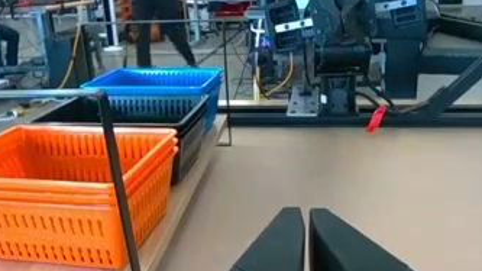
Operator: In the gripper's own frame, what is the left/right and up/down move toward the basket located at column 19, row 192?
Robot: 16.8 centimeters left, then 7.6 centimeters down
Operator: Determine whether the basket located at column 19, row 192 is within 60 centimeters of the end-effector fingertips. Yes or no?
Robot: Yes
